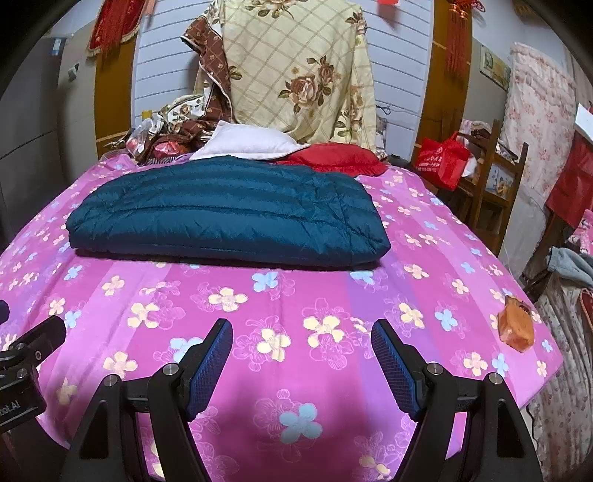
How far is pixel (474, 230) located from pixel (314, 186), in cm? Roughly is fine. roughly 109 cm
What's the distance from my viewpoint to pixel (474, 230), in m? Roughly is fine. roughly 0.96 m
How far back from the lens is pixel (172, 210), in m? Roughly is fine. roughly 0.28 m
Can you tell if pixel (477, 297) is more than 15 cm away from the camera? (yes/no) yes
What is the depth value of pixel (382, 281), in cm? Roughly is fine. roughly 32 cm
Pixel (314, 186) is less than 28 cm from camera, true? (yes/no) no
